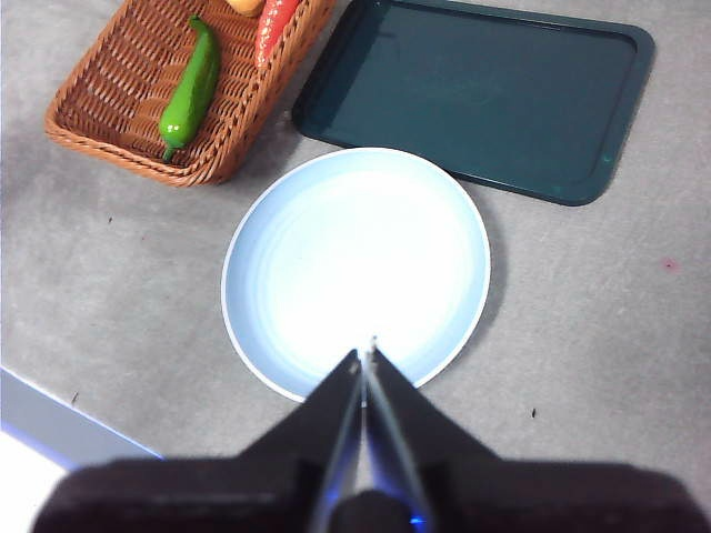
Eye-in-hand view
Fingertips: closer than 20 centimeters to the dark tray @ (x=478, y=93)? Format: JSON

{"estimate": false}

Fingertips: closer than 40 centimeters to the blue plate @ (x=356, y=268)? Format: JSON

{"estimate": true}

